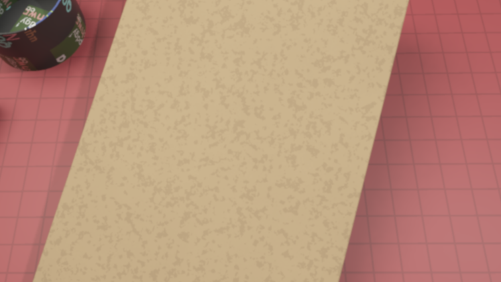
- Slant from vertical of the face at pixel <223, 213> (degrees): 75
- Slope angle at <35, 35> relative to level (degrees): 89
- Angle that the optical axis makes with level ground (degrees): 68
